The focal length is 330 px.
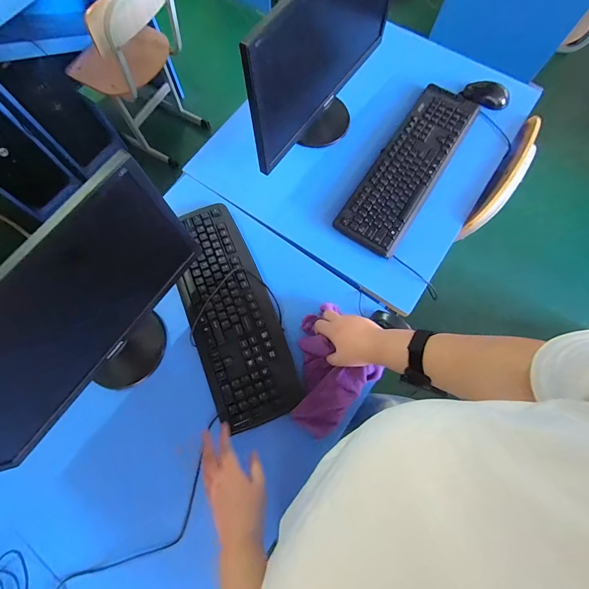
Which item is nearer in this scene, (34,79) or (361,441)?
(361,441)

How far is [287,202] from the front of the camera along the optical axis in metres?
0.740

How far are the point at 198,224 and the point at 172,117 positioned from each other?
1.240 meters

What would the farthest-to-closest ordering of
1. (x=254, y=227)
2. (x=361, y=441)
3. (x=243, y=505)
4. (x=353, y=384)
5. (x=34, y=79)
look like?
1. (x=34, y=79)
2. (x=254, y=227)
3. (x=353, y=384)
4. (x=243, y=505)
5. (x=361, y=441)

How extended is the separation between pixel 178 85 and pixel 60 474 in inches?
70.67

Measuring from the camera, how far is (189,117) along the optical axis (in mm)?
1629

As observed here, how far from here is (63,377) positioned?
558 mm

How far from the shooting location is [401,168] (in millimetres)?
741

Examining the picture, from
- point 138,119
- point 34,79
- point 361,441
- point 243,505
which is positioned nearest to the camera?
point 361,441

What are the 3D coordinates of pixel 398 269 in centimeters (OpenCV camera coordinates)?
(21.3, -5.4, 68.8)

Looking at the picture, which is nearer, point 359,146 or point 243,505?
point 243,505

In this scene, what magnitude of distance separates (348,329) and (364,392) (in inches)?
4.83

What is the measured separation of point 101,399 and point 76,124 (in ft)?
4.418

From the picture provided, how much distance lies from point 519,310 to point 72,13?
7.938 ft

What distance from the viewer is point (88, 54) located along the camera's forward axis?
1.241 m

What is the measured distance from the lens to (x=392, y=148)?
2.478ft

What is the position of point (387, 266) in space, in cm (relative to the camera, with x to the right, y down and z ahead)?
(19.0, -5.9, 68.8)

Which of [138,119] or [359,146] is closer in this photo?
[359,146]

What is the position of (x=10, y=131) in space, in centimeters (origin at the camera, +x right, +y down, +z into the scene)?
(-107.0, -61.3, 115.9)

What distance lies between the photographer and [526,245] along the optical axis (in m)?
1.612

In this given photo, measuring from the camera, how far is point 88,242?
394mm

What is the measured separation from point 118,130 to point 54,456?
1447 mm

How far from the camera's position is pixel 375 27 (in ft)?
2.383
